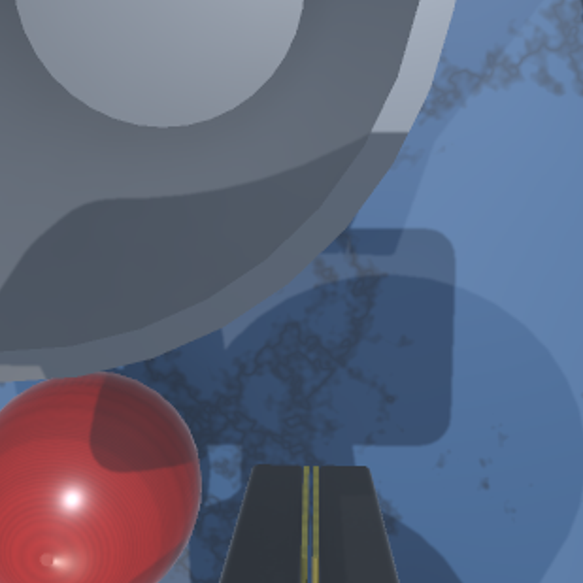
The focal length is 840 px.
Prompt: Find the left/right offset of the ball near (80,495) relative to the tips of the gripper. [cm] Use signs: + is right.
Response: -3.6

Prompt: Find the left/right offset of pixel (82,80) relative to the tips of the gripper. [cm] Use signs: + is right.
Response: -4.2

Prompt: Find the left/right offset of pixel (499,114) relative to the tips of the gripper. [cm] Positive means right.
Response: 3.5

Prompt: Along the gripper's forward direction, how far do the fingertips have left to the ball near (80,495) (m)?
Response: 0.007

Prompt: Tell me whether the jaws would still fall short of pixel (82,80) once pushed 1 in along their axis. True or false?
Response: true

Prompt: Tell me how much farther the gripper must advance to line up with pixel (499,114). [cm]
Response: 4.5

